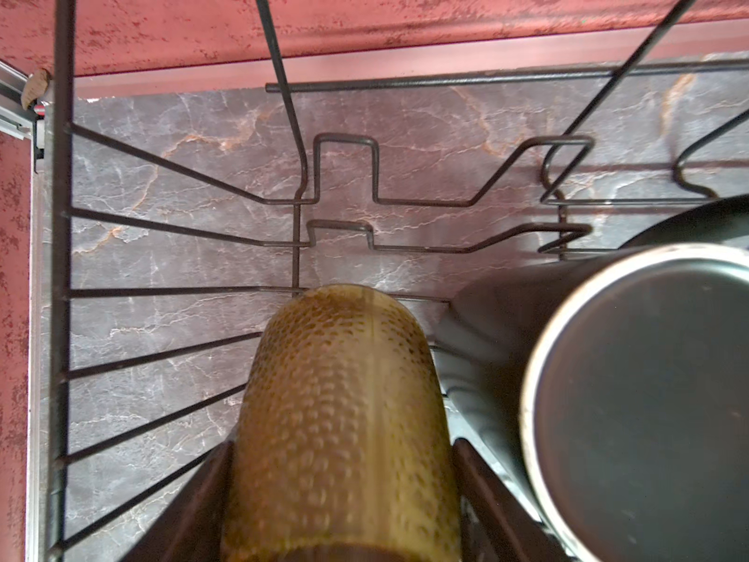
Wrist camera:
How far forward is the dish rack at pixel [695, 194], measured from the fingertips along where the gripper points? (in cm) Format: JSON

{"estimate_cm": 12.4}

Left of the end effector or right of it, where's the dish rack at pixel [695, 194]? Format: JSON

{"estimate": "right"}

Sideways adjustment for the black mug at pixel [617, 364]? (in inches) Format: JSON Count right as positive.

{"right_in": 2.6}

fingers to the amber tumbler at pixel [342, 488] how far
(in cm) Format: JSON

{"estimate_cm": 3.4}

